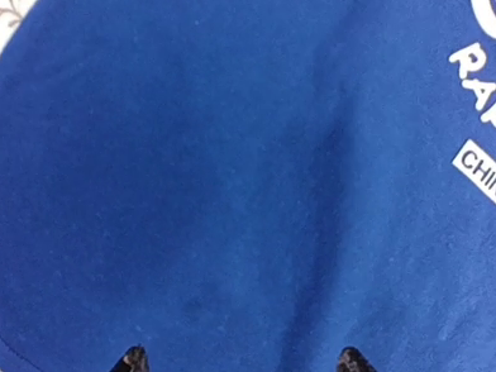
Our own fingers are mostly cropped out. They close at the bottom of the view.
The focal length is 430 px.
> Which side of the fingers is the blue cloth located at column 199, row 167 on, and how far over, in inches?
0.7 left
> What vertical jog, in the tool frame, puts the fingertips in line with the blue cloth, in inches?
0.3 up
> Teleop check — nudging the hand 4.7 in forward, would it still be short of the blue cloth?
no
